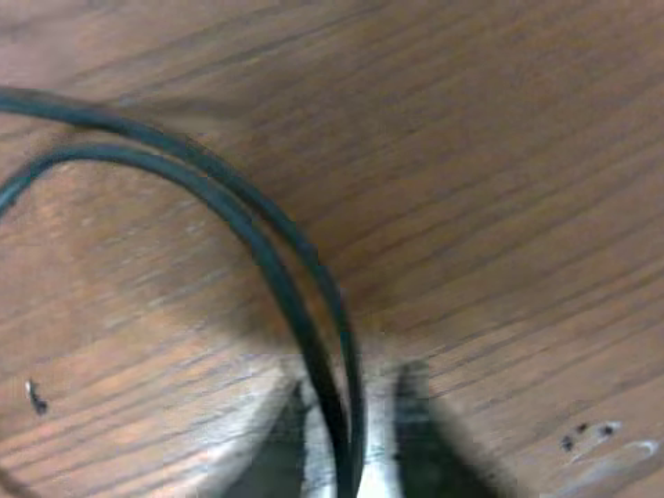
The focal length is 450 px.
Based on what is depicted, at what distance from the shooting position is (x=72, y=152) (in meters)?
0.128

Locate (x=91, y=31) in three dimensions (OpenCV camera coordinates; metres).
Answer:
(-0.069, -0.063, 0.128)

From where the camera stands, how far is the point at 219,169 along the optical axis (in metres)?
0.127

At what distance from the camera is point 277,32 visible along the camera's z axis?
4.99 inches

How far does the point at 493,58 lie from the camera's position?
125 mm

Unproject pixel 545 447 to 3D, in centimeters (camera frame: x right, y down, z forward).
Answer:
(6.1, 5.6, 12.6)

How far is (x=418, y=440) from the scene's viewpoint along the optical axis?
0.065 meters

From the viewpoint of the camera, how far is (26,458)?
0.428 ft

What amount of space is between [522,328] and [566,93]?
6.7 cm

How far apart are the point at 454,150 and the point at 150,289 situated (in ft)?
0.312

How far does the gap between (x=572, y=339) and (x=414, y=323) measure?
0.147 feet

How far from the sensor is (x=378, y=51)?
0.126 metres

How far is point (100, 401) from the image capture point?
129 millimetres

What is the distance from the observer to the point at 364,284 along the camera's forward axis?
0.127m

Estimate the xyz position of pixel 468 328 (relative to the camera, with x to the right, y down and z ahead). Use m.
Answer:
(0.039, 0.022, 0.126)

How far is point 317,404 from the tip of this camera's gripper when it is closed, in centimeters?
3.1

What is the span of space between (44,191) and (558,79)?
15.0 cm

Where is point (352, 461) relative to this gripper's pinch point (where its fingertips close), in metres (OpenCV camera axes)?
(0.005, 0.024, 0.028)

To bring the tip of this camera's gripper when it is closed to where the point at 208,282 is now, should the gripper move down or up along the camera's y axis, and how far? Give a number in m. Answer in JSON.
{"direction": "up", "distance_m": 0.025}

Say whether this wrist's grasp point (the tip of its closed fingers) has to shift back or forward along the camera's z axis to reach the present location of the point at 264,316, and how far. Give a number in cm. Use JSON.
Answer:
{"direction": "forward", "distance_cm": 3.2}

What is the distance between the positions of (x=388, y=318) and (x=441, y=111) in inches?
2.38

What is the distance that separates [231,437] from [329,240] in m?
0.063
